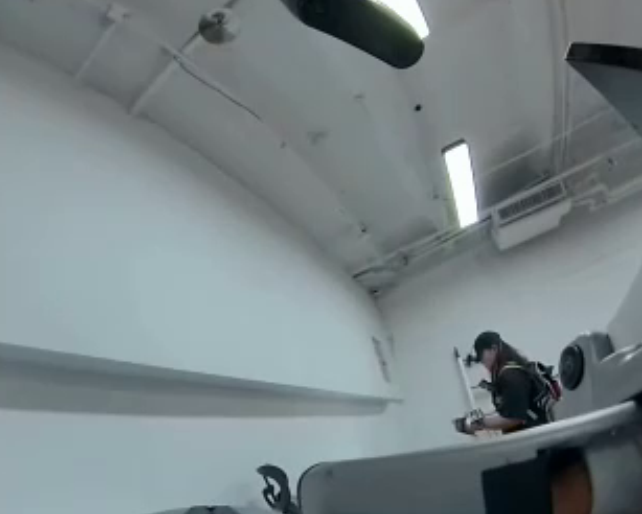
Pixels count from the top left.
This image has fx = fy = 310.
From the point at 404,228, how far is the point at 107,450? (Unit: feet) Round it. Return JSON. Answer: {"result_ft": 12}
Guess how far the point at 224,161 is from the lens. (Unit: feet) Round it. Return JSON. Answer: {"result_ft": 8}
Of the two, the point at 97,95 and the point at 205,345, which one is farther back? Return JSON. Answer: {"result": "point at 97,95"}
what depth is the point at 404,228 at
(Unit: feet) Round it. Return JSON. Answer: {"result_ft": 13}
